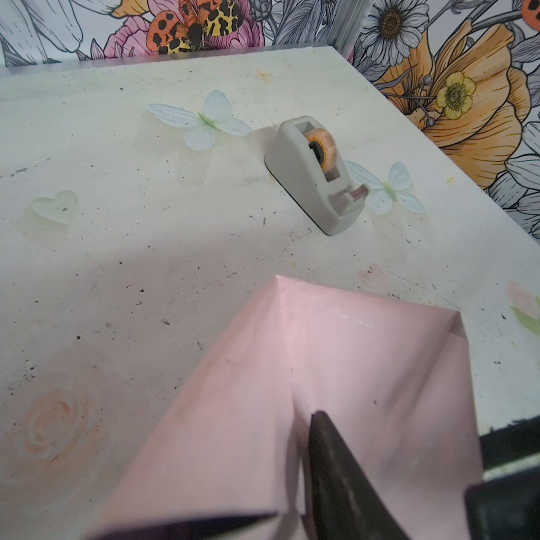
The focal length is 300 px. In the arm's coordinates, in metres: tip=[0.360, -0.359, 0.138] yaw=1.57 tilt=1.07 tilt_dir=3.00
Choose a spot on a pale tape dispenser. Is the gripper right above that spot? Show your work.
Pale tape dispenser: at (304, 164)
Going straight down, the gripper lands at: (254, 435)
Gap right in the picture ≈ 0.075 m
Gap up in the picture ≈ 0.235 m
Picture right, in the arm's axes = (cos(yaw), sin(yaw)) = (cos(1.57), sin(1.57)) = (0.001, 1.000)
Picture up, in the arm's axes = (-sin(yaw), cos(yaw)) = (-1.000, 0.001)
Move = gap right × picture right + gap up × picture up = 0.075 × (0.001, 1.000) + 0.235 × (-1.000, 0.001) = (-0.235, 0.075) m
Target = tip + move = (0.360, -0.359) + (-0.235, 0.075) = (0.125, -0.284) m
Length of the move = √((-0.235)² + 0.075²) = 0.247 m
Lined up (within 0.02 m)? 0.247 ≥ 0.02, so no
